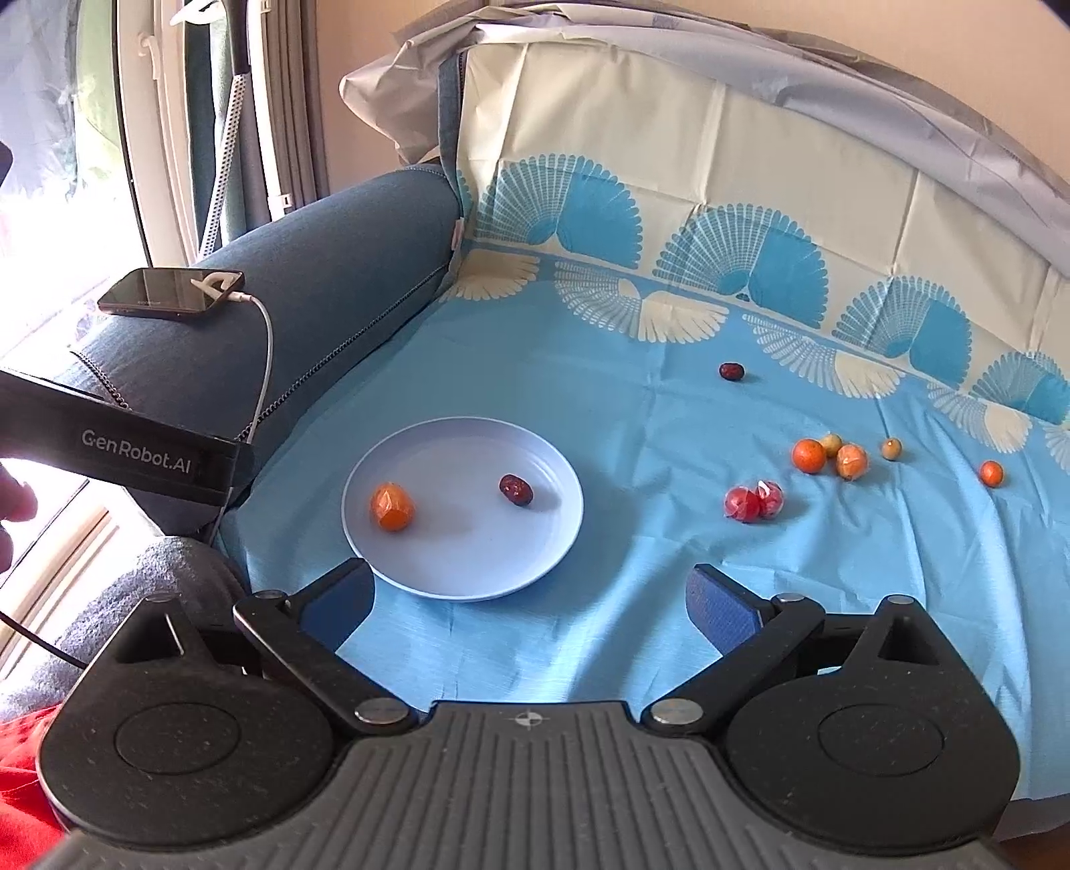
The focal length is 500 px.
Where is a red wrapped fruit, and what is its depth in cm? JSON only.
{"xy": [754, 502], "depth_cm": 41.9}
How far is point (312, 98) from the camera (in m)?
0.85
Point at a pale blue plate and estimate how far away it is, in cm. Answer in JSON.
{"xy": [462, 575], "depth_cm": 36.9}
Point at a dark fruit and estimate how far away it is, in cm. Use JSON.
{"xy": [732, 370], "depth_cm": 58.1}
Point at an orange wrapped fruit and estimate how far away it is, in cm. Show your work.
Position in the image: (393, 508)
Edge pixels: (374, 491), (408, 526)
Size in the image = sqrt((408 - 374)^2 + (526 - 491)^2) = 49 px
Physical size ≈ 3.9 cm
Distance = focal length * physical size / size in the image = 500 * 3.9 / 49 = 39.8 cm
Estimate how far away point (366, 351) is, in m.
0.59
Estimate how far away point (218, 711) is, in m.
0.05
